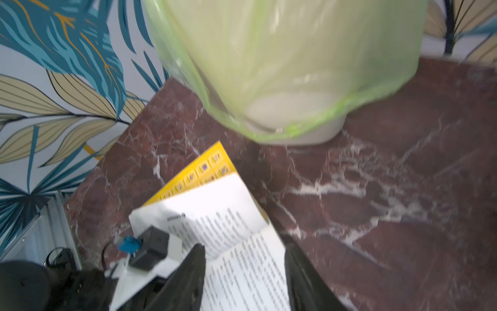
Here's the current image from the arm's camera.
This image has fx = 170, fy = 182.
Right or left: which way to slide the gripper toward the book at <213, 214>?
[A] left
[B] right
[A] left

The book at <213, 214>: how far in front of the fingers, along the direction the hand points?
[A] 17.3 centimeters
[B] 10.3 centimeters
[B] 10.3 centimeters

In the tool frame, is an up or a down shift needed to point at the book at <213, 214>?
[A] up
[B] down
[B] down

